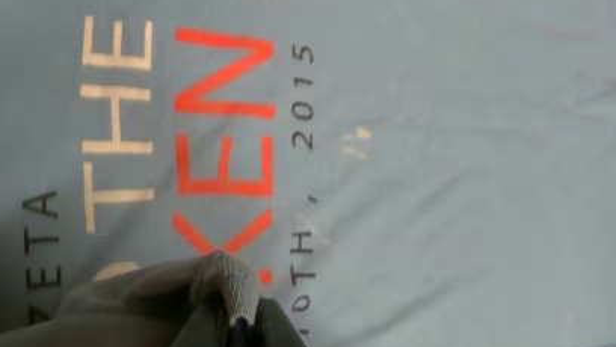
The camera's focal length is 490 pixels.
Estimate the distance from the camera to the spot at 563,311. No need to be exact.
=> 40 cm
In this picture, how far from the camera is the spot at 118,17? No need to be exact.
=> 22 cm
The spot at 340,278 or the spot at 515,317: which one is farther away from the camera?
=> the spot at 515,317
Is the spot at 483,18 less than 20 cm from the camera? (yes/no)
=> no
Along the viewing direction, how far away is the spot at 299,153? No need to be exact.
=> 27 cm
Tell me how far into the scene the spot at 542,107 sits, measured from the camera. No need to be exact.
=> 40 cm
